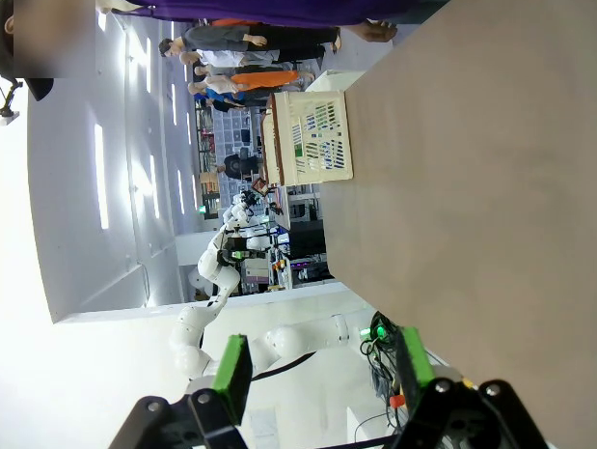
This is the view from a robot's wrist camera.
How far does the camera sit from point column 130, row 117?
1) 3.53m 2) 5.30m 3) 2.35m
1
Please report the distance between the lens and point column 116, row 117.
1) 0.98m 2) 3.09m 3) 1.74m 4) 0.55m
2
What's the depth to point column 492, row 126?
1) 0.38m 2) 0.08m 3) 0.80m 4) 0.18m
1
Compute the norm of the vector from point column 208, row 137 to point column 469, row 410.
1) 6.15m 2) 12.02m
1
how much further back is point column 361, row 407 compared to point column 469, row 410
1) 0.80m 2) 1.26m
2
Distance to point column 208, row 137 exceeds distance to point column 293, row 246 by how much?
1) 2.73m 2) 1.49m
1
